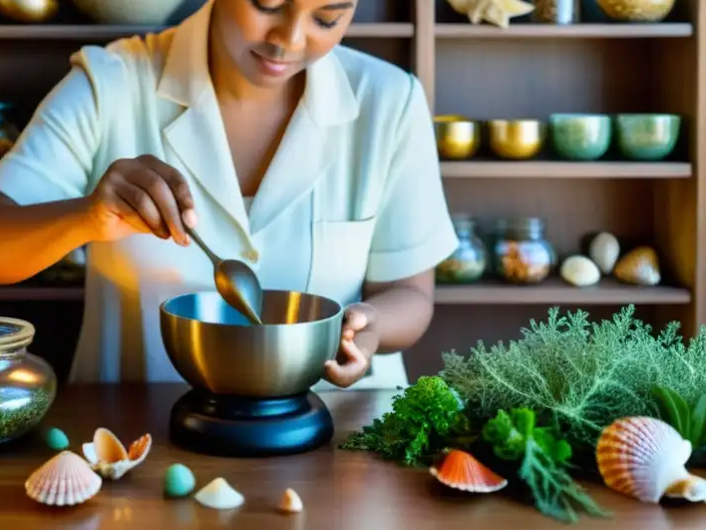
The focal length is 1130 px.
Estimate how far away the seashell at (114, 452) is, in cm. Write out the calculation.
Opposite edges: (81, 449), (151, 449)
Physical size ≈ 7.4 cm
Size in pixels = 151 − 81 = 70 px
Distance = focal length × physical size / size in pixels = 1130 × 7.4 / 70 = 119.5 cm
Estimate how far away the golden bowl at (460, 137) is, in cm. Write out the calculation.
Opposite edges: (435, 136), (480, 136)
Physical size ≈ 10.5 cm
Size in pixels = 480 − 435 = 45 px
Distance = focal length × physical size / size in pixels = 1130 × 10.5 / 45 = 263.7 cm
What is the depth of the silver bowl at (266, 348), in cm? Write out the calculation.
Opposite edges: (162, 344), (339, 344)
Physical size ≈ 19.4 cm
Size in pixels = 339 − 162 = 177 px
Distance = focal length × physical size / size in pixels = 1130 × 19.4 / 177 = 123.9 cm
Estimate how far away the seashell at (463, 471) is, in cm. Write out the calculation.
Opposite edges: (445, 452), (499, 490)
Physical size ≈ 6.6 cm
Size in pixels = √((499 − 445)² + (490 − 452)²) = 66 px
Distance = focal length × physical size / size in pixels = 1130 × 6.6 / 66 = 113.0 cm
